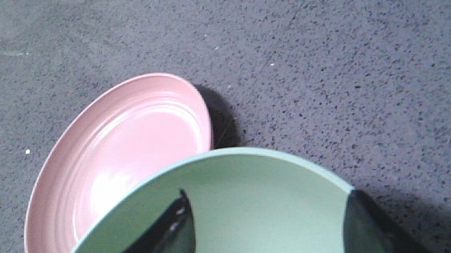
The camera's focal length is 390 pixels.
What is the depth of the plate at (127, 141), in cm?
34.3
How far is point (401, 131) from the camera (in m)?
0.256
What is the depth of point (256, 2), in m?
0.394
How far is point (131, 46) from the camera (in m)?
0.463
